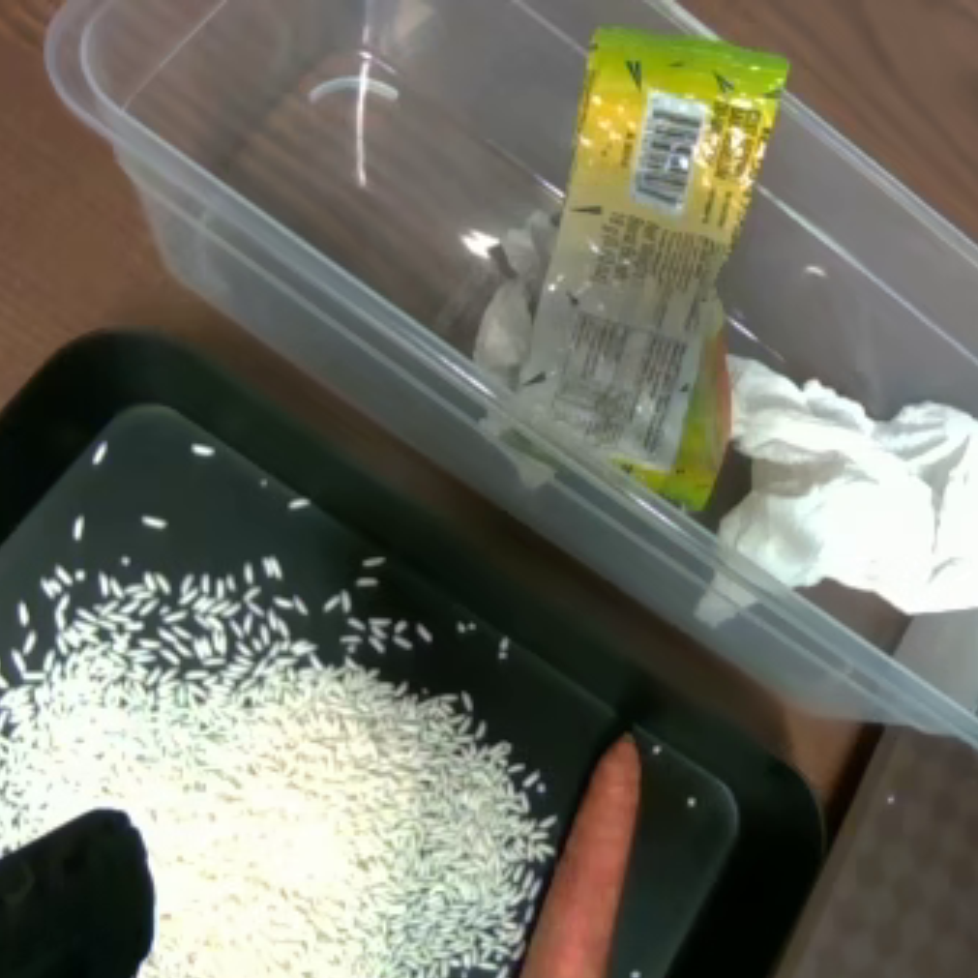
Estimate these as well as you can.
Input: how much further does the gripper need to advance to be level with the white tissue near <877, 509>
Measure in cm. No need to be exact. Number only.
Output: 21
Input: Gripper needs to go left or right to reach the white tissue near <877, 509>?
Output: right
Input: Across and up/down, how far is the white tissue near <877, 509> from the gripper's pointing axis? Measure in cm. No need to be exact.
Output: 9 to the right, 6 down
